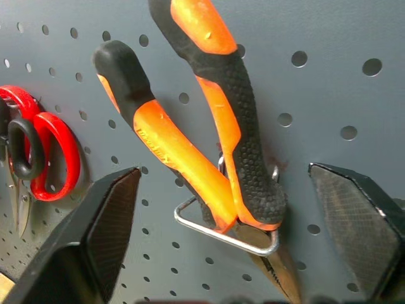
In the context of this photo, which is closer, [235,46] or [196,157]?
[235,46]

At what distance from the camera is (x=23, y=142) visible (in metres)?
0.165

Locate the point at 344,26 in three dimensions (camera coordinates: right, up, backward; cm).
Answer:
(5.1, 4.5, -8.7)

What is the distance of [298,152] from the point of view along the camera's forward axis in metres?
0.109

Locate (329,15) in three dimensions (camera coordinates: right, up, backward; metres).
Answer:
(0.046, 0.049, -0.088)

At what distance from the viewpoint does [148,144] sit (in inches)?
4.14

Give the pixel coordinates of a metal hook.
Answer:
(228, 234)

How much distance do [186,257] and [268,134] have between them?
0.103m

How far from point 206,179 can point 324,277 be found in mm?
84

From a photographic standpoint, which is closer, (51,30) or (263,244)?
(263,244)

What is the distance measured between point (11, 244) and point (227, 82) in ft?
1.123

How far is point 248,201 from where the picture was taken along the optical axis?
93 millimetres

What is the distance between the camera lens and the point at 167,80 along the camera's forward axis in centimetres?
12.3

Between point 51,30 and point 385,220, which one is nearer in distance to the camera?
point 385,220

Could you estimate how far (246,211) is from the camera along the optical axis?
0.311 feet

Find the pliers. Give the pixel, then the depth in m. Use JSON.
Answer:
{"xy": [197, 166], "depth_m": 0.102}

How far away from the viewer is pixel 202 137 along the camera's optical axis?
12.6 cm

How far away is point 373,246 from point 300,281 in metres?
0.078

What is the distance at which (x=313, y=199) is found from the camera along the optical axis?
0.371 ft
